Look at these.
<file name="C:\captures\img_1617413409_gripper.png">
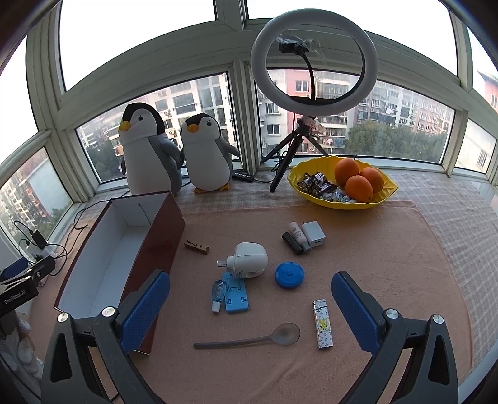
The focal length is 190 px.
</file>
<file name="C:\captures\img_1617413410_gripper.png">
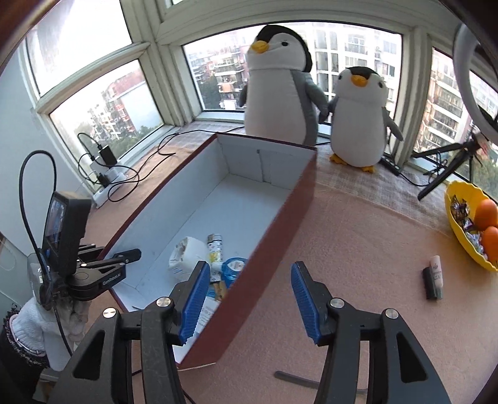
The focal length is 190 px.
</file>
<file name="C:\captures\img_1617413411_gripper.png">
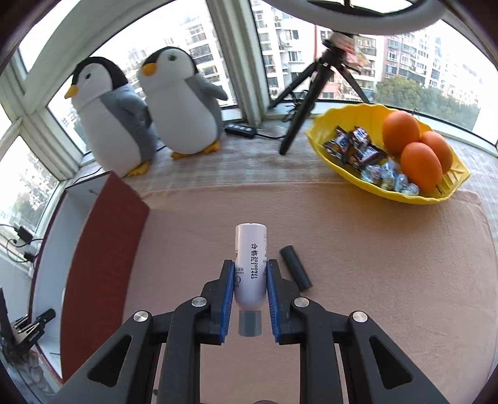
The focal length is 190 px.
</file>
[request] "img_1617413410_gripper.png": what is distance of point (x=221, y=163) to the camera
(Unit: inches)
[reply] 14.6
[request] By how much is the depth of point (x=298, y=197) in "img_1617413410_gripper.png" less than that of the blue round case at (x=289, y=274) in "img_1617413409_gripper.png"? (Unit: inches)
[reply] 3.0
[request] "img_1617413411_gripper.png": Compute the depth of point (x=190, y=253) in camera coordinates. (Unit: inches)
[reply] 9.4
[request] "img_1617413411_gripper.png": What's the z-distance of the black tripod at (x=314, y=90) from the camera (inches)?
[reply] 8.6
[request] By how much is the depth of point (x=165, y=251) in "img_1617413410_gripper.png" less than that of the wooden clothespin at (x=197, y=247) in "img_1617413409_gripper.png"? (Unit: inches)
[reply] 2.7
